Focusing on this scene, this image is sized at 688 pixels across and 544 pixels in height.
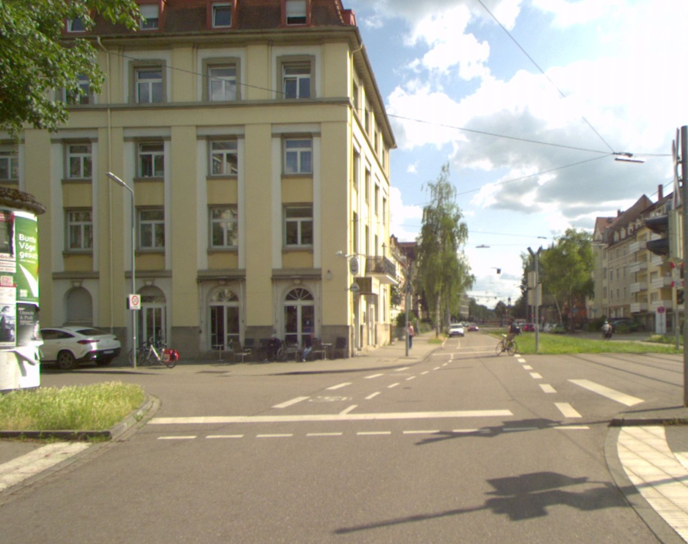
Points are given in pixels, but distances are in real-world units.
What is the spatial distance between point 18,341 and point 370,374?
10484 millimetres

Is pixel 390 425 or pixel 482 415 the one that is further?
pixel 482 415

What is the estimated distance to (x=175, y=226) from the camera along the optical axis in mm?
24944

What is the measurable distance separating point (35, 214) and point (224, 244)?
15.9m

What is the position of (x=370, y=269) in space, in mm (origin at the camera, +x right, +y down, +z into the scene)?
(1676, -108, 27519)

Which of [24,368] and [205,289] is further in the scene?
[205,289]

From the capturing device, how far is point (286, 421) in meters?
8.70

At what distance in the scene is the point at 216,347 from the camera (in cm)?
2504

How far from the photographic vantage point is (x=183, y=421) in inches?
356

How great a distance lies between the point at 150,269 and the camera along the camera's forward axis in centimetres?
2526

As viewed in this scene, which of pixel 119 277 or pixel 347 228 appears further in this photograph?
pixel 119 277

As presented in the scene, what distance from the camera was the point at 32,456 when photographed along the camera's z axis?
6994 millimetres

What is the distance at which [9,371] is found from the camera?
10.3 m

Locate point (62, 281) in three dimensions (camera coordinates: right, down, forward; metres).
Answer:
(-13.04, 0.63, 25.69)

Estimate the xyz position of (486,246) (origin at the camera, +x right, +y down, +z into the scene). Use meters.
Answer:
(12.94, -2.31, 42.17)

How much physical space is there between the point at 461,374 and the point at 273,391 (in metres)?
6.33

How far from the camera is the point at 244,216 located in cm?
2443

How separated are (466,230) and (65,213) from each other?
31.3 m

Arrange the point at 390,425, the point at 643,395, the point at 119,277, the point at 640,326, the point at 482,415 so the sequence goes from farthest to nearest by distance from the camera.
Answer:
the point at 640,326 → the point at 119,277 → the point at 643,395 → the point at 482,415 → the point at 390,425

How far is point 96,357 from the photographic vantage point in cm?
2100

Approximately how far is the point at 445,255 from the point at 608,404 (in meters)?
34.5

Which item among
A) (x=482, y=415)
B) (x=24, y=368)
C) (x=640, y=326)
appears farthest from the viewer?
(x=640, y=326)

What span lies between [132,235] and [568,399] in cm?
2286
